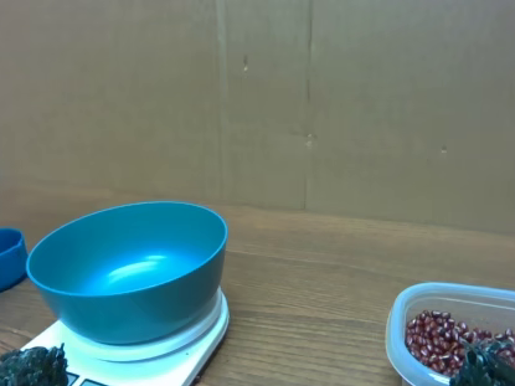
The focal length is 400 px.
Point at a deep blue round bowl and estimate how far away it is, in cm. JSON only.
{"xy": [123, 268], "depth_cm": 41.8}
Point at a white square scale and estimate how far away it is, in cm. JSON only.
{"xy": [128, 385], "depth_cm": 30.7}
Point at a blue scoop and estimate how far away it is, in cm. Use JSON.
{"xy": [10, 253], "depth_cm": 45.3}
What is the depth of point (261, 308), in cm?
42.5
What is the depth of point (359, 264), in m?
0.500
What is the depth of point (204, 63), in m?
0.630
